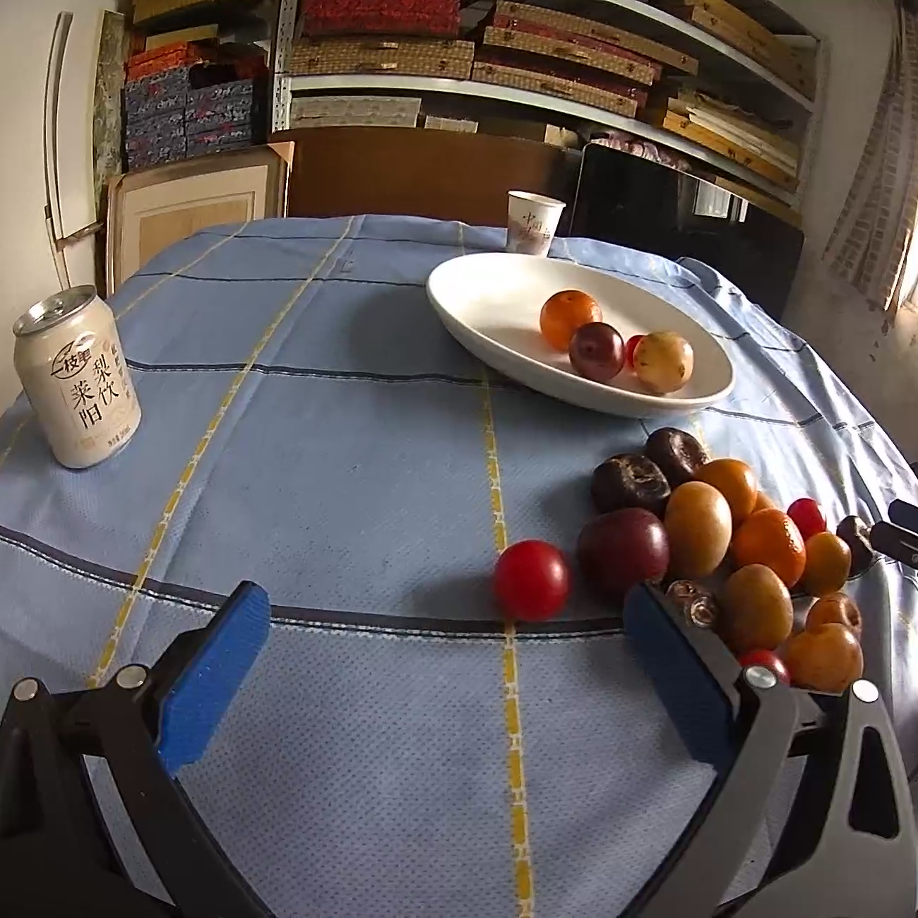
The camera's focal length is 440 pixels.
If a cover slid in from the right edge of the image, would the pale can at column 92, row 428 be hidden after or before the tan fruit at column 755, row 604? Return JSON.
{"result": "after"}

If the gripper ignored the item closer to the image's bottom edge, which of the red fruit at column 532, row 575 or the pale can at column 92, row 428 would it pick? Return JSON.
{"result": "the pale can"}

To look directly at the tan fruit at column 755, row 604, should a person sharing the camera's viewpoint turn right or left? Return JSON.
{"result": "right"}

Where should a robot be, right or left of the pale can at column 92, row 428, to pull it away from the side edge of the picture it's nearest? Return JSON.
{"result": "right"}

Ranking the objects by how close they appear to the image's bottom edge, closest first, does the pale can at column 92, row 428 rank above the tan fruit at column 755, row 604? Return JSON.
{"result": "no"}

